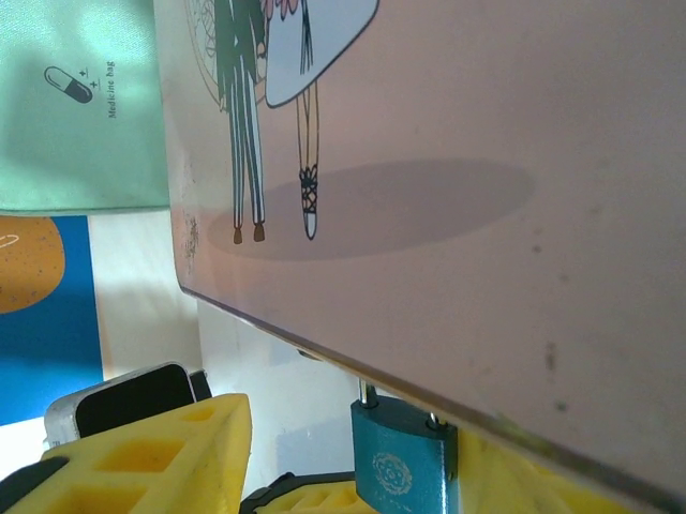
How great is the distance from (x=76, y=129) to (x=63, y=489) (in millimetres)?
452

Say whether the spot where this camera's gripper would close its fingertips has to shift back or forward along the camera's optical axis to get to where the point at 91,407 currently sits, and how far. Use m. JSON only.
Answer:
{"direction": "forward", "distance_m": 0.050}

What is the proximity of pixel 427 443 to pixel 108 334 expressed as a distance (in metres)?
0.623

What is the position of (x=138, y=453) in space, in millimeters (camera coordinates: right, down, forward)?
(-35, 34, 72)

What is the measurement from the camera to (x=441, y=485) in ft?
0.260

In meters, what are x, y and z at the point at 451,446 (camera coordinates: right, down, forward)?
(0.020, 0.035, 0.077)

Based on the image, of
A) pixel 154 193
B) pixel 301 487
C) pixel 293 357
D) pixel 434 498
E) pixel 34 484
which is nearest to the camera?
pixel 34 484

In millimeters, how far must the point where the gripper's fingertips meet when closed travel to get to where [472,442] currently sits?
30

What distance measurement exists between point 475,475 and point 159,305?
62.8 cm

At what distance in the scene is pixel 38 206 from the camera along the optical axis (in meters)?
0.425

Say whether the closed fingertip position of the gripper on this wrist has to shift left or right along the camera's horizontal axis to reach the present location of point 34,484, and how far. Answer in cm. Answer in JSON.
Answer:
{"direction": "left", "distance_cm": 4.2}

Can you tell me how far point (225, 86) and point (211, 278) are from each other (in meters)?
0.057

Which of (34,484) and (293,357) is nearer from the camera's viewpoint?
(34,484)

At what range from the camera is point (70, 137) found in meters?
0.414

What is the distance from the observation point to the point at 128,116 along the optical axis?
42.9 centimetres

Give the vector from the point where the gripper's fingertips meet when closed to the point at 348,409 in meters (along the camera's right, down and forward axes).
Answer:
(0.003, 0.052, 0.143)

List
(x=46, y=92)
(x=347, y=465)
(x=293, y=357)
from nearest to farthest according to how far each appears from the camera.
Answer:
(x=347, y=465) → (x=293, y=357) → (x=46, y=92)

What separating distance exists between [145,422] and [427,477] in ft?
0.174

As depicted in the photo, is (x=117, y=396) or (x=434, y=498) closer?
(x=434, y=498)

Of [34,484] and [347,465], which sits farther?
[347,465]

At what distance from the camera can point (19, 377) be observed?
54.1 cm

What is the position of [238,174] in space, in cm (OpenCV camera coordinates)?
(-2.6, -2.1, 10.8)

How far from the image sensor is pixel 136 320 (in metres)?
0.610

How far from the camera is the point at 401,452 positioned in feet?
0.273

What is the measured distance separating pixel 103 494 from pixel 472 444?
59 mm

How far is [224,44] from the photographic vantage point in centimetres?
10.8

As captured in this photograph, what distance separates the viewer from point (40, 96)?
391 mm
